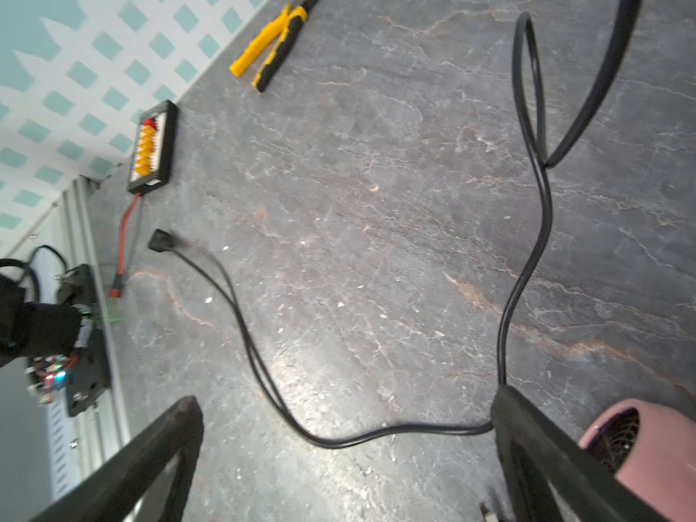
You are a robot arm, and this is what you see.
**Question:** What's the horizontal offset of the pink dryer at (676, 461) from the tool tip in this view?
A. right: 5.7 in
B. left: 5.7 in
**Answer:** A. right: 5.7 in

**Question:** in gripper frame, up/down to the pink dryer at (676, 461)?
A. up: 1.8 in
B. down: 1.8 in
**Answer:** B. down: 1.8 in

